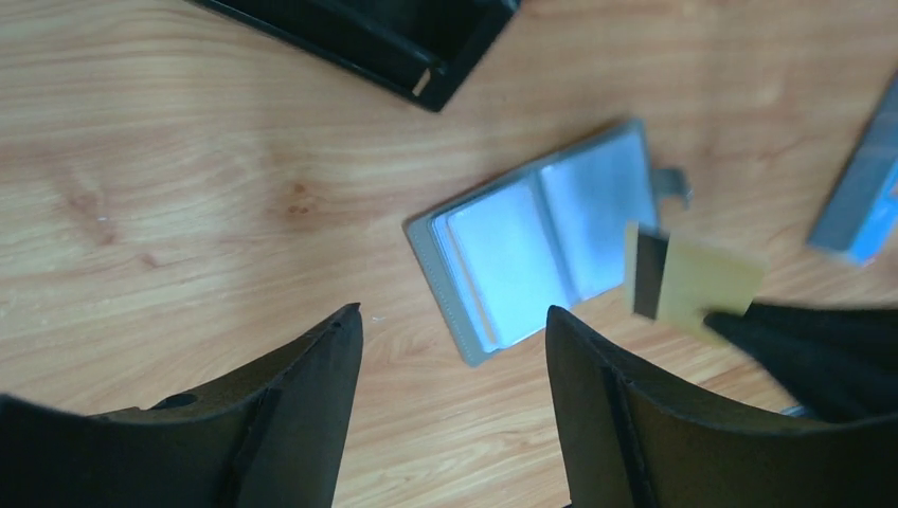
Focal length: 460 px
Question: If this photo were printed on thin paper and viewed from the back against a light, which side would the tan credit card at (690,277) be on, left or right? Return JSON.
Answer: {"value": "left"}

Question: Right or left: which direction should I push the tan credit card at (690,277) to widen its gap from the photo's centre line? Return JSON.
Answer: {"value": "right"}

